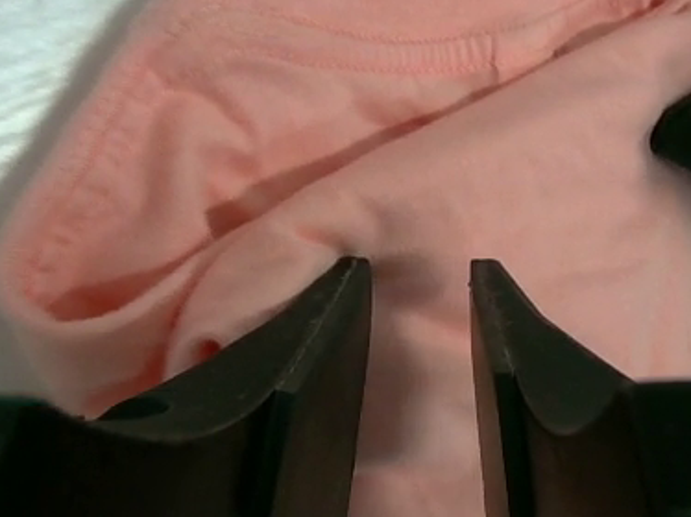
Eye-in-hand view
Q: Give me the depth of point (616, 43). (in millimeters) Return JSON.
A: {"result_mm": 196}
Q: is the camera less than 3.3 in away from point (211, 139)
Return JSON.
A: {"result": false}
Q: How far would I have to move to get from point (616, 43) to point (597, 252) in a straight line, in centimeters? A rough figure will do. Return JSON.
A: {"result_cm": 6}
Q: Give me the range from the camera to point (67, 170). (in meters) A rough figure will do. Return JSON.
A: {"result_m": 0.12}
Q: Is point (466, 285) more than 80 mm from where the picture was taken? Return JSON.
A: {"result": true}
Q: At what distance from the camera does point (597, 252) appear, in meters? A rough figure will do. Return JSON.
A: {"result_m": 0.20}
